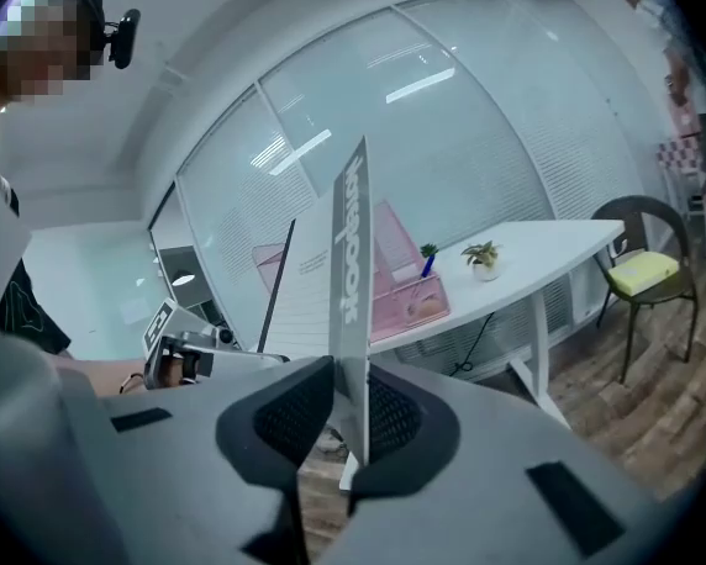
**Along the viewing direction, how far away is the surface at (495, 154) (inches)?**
approximately 25.2 inches

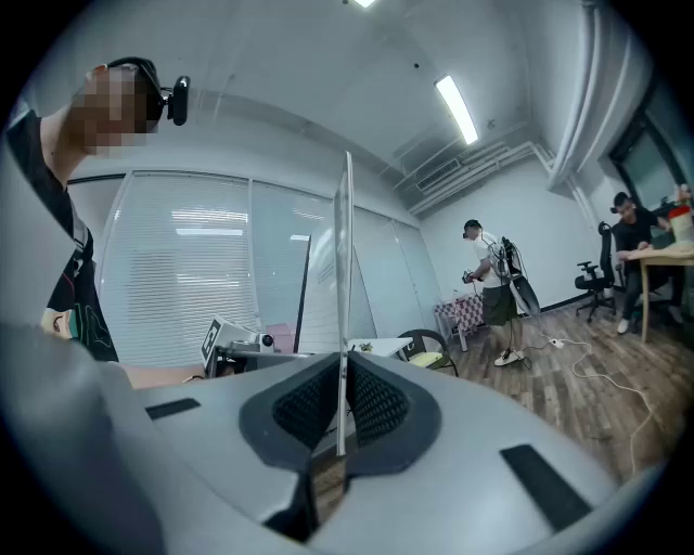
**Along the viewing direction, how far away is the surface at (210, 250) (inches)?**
approximately 36.1 inches

